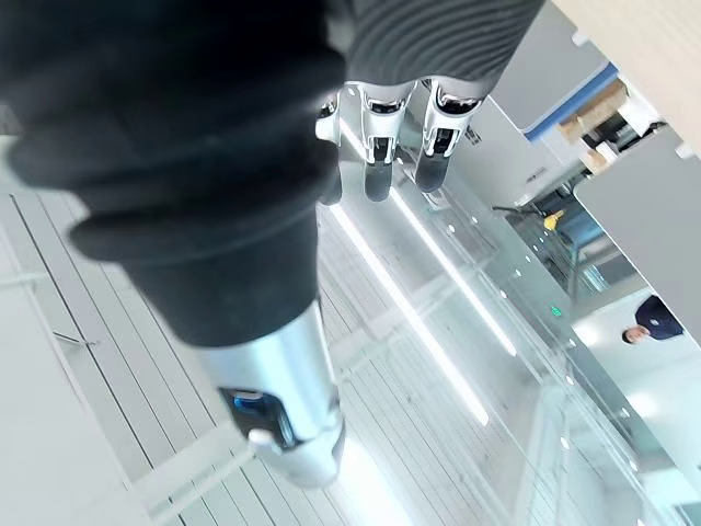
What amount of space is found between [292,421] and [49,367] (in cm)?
196.3

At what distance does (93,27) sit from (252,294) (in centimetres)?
4.2

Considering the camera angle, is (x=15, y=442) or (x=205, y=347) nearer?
(x=205, y=347)

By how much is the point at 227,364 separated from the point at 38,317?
2.12m

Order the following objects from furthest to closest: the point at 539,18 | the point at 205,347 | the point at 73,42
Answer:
the point at 539,18 → the point at 205,347 → the point at 73,42

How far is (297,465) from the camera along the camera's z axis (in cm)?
10.7

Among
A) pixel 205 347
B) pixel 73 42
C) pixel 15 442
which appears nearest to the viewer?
pixel 73 42

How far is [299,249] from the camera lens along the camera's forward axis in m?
0.07

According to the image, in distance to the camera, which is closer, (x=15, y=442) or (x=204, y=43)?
(x=204, y=43)

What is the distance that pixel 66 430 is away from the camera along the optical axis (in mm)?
1396

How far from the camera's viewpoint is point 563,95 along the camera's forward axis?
1.00 m

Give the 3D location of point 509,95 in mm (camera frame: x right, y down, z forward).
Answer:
(547, -583, 1071)

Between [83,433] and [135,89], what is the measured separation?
1901 millimetres

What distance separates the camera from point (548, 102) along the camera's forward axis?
3.356 ft

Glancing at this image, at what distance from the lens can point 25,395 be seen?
1.38m

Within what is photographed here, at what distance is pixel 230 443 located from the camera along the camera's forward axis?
2418 millimetres

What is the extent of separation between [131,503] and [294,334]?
73.30 inches

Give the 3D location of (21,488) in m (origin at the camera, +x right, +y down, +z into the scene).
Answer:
(-1.189, 0.791, 1.203)

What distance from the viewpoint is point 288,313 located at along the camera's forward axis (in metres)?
0.07

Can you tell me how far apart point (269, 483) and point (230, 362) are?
9.162ft

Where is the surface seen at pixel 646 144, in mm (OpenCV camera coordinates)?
(847, -365, 905)

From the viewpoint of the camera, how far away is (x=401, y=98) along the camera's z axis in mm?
126

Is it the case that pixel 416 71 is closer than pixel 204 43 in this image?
No
